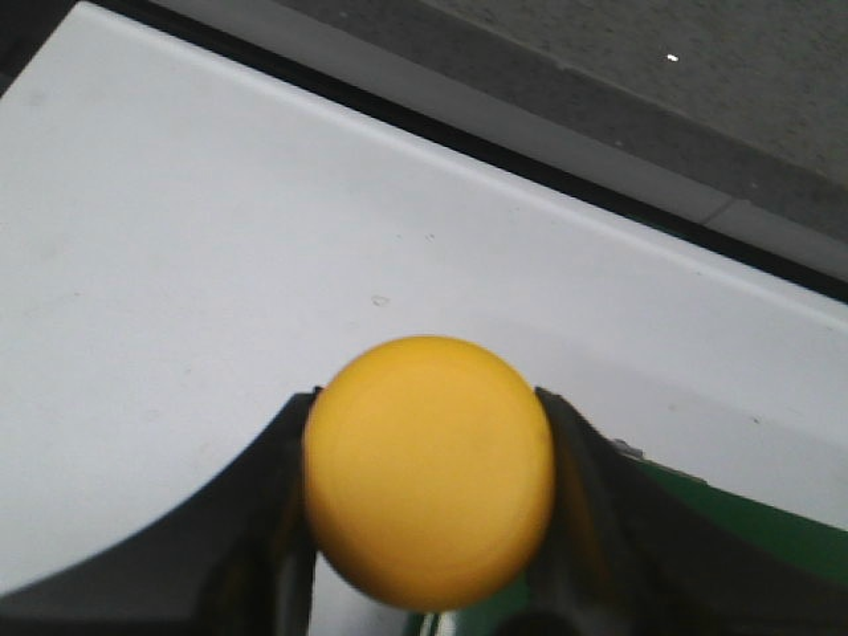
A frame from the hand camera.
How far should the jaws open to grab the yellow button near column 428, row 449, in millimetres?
I'd estimate 38 mm.
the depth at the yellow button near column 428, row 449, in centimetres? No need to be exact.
I'd say 10 cm.
